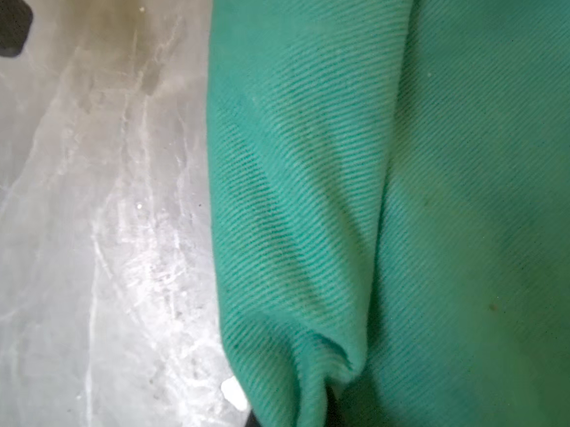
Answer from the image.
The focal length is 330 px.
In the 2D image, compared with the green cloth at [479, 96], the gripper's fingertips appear lower.
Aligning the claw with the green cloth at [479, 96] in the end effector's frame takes 56 mm right and 74 mm up.
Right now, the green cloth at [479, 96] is 100 mm from the gripper tips.
